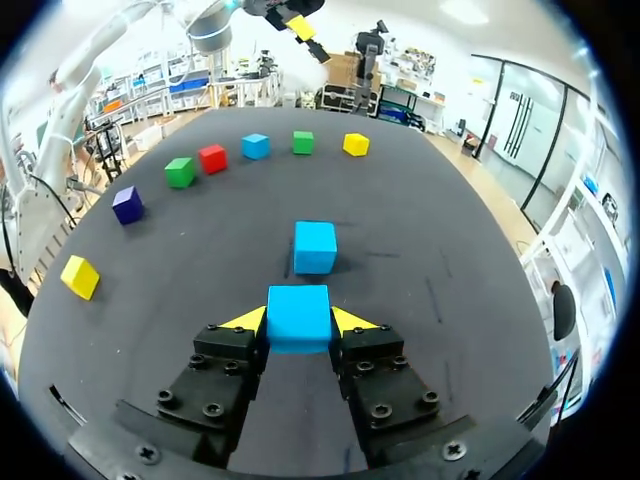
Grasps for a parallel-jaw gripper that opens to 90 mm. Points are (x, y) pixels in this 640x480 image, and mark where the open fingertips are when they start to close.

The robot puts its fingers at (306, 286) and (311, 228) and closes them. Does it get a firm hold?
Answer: Yes

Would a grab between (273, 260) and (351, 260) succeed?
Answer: Yes

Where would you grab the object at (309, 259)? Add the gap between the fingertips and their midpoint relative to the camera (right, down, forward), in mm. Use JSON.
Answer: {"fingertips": [[281, 253], [343, 255]], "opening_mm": 52, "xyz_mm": [5, 18, 174]}

